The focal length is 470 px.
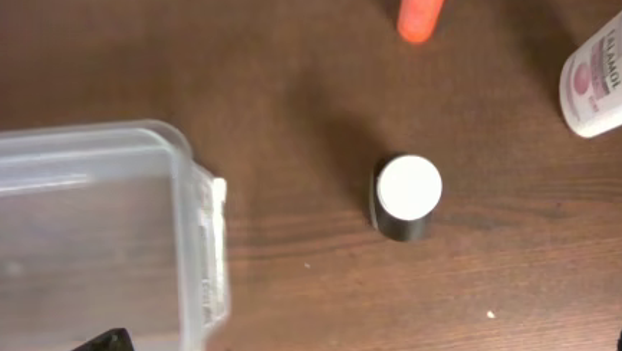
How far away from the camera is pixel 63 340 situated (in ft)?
1.104

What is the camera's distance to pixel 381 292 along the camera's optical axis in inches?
12.56

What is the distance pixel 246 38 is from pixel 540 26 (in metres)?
0.219

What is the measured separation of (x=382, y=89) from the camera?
0.338m

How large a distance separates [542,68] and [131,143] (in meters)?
0.280

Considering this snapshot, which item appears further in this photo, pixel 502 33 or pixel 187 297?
pixel 502 33

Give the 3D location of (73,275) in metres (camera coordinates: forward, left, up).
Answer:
(0.342, 0.165, -0.070)

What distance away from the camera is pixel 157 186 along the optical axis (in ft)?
1.131

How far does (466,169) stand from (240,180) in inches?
6.35

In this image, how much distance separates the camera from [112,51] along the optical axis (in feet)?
1.191

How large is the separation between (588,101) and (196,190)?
0.826ft

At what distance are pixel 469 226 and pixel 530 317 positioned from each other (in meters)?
0.075

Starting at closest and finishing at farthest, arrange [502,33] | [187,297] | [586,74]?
[187,297]
[586,74]
[502,33]

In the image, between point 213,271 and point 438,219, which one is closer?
point 213,271

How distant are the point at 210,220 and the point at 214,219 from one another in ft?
0.039

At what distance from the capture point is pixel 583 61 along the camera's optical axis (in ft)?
0.947

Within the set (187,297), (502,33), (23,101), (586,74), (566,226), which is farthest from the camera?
(23,101)

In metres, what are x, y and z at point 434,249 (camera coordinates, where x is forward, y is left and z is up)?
(0.319, -0.087, -0.052)

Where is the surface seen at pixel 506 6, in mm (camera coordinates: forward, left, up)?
(337, -146, 126)

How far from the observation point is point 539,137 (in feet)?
1.057

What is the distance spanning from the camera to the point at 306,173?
335 mm

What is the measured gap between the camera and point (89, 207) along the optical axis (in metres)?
0.347

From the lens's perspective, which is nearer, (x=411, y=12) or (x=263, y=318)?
(x=411, y=12)
